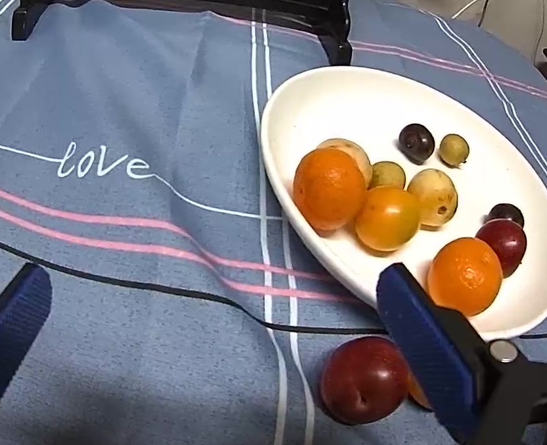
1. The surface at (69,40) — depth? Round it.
0.32 metres
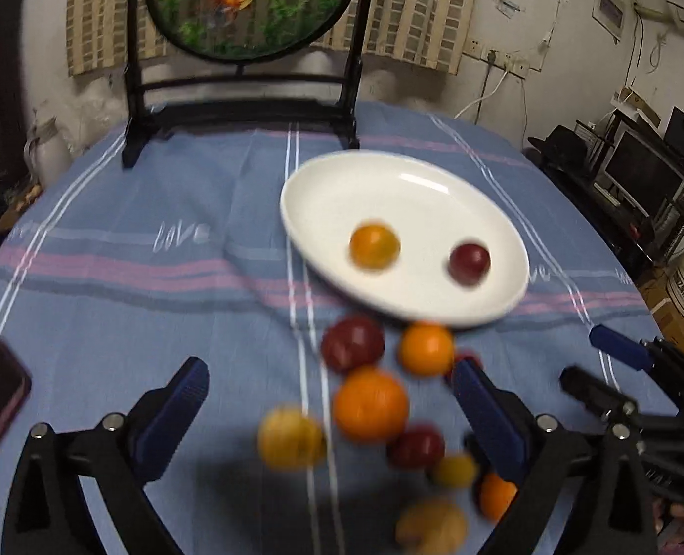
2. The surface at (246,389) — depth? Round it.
0.18 metres
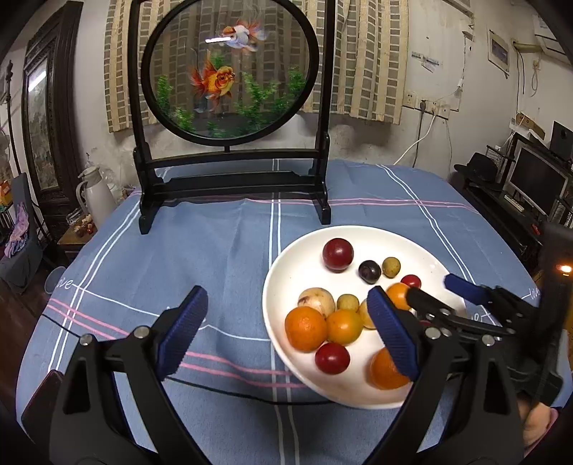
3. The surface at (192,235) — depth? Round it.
0.34 metres
